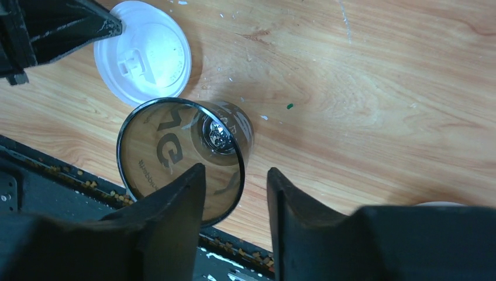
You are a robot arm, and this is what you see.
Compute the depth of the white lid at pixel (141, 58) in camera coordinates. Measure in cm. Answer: 24.0 centimetres
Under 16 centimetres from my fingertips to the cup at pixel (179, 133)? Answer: yes
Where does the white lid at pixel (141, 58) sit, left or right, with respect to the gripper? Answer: left
